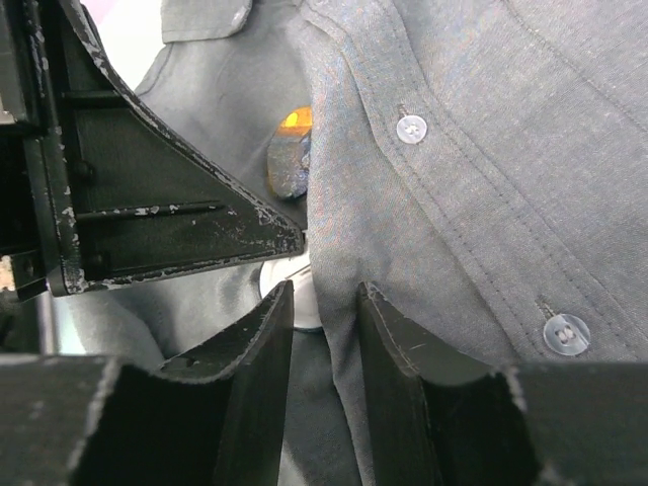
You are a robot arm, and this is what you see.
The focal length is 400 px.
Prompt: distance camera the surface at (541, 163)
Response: About 12.7 cm.

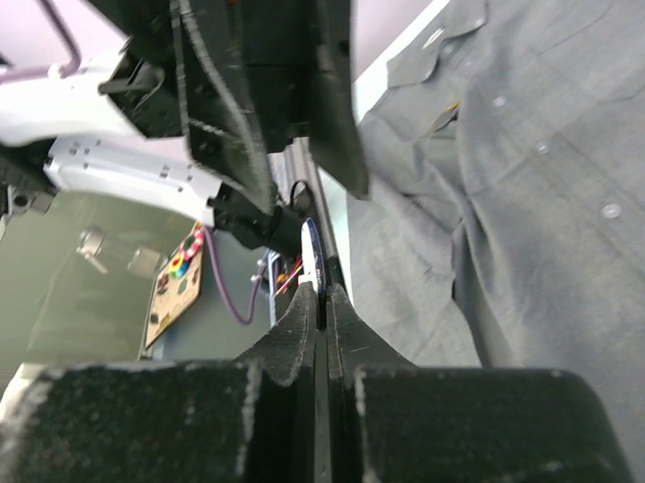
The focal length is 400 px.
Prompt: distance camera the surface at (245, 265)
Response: About 67.1 cm.

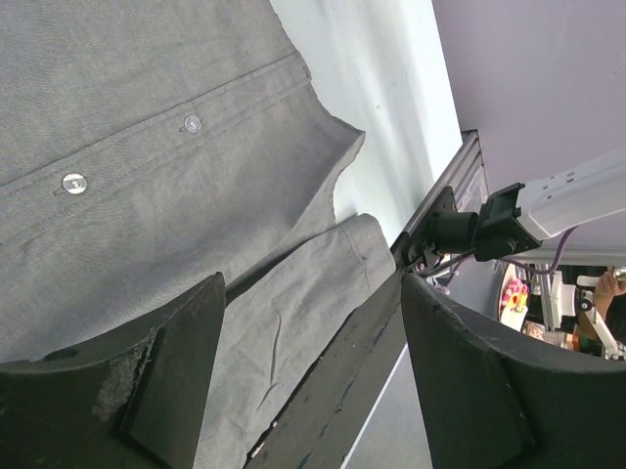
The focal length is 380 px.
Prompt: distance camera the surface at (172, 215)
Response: About 25.3 cm.

